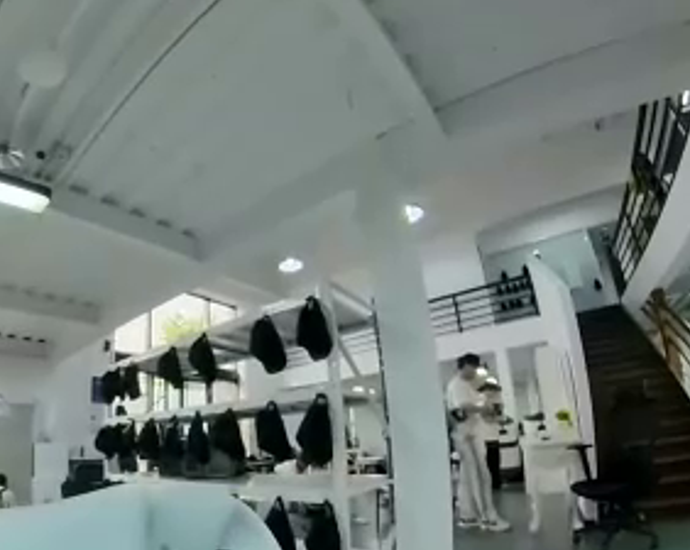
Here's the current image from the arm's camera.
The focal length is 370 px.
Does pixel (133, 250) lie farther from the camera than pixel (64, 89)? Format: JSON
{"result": true}
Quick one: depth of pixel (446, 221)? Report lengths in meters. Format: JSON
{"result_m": 7.53}
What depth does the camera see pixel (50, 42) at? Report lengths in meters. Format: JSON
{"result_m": 1.20}
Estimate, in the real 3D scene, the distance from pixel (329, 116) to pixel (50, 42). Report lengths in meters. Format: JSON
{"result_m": 1.40}
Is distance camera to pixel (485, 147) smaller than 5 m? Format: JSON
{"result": true}
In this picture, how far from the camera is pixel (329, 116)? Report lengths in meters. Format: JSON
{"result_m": 2.07}
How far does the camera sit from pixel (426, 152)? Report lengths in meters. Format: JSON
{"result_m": 2.16}
